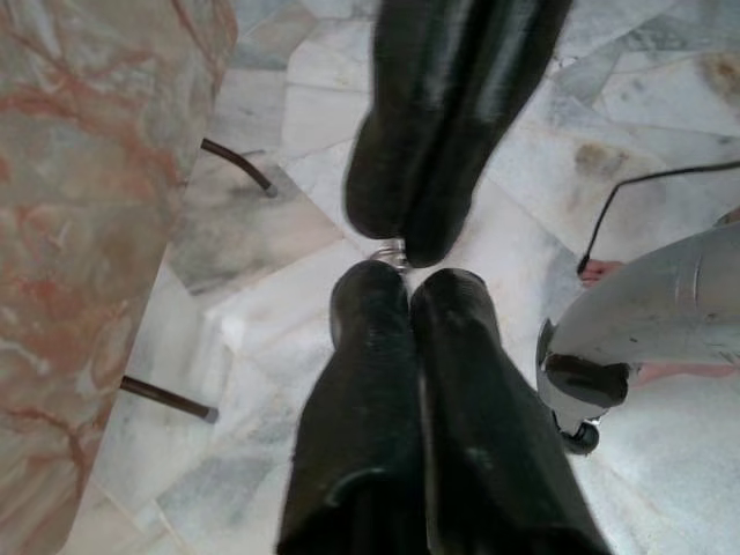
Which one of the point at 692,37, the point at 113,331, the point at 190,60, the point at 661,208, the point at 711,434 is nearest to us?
the point at 113,331

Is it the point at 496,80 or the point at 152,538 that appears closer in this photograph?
the point at 496,80

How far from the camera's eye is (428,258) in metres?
0.101

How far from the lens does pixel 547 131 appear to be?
3.363 ft

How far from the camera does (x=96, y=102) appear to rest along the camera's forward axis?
1.678 ft

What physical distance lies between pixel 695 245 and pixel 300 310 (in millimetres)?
652

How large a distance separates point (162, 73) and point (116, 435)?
59.1 cm

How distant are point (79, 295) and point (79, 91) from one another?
218 millimetres

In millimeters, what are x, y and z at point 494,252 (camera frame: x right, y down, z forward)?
(237, -58, 906)

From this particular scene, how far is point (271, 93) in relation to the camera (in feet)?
3.418

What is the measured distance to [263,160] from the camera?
0.978 metres

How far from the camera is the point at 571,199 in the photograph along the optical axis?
95.5 cm

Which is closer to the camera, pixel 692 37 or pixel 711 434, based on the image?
pixel 711 434

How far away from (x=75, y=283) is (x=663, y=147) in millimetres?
1123

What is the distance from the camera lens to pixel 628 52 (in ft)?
3.702

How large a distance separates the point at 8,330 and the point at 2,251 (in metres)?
0.074

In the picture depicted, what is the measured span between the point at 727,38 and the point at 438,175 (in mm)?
1497

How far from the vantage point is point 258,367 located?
826mm

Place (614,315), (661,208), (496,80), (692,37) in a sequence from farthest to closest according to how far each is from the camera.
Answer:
1. (692,37)
2. (661,208)
3. (614,315)
4. (496,80)

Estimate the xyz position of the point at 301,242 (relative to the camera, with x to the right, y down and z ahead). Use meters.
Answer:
(-0.137, -0.078, 0.907)

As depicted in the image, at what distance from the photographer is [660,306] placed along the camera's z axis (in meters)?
0.331

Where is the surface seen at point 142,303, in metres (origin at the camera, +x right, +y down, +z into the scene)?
(-0.306, 0.027, 0.623)

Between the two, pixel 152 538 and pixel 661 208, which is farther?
pixel 661 208
